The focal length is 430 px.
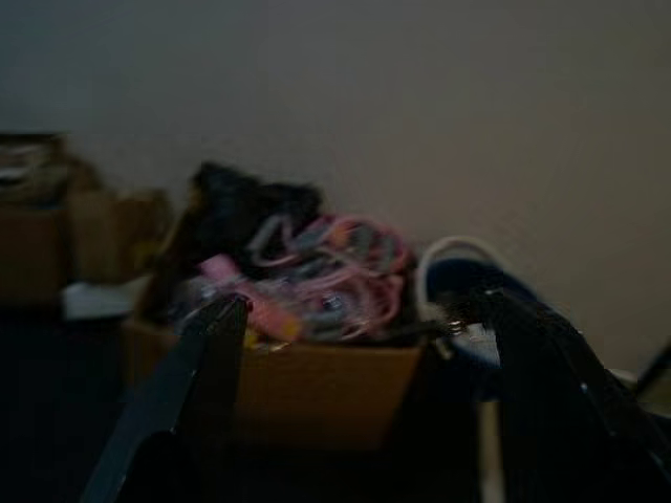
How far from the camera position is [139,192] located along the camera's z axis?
950 mm

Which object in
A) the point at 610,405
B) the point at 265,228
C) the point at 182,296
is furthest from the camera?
the point at 265,228

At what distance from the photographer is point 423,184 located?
88.7 centimetres

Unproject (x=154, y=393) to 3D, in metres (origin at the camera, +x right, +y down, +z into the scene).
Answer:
(-0.030, 0.024, 0.070)

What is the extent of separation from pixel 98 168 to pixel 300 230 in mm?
580

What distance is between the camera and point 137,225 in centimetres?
93.4

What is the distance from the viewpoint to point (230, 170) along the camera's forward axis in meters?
0.867

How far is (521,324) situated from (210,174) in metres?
0.829

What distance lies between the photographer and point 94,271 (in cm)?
90.4

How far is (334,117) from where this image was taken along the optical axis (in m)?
0.852

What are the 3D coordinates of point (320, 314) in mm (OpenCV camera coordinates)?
(-32, 107, 704)

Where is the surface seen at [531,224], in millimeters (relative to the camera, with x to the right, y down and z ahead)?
(393, -52, 873)

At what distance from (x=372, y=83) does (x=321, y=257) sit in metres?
0.340

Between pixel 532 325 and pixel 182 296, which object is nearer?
pixel 532 325

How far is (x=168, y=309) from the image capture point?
0.661m

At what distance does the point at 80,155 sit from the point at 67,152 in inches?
1.05

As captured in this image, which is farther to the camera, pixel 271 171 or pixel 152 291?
pixel 271 171

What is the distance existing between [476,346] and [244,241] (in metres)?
0.488

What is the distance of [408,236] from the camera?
958 millimetres

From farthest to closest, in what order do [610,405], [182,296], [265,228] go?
1. [265,228]
2. [182,296]
3. [610,405]

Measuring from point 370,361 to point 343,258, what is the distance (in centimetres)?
19.0

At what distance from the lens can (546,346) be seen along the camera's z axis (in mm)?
80

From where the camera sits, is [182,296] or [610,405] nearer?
[610,405]
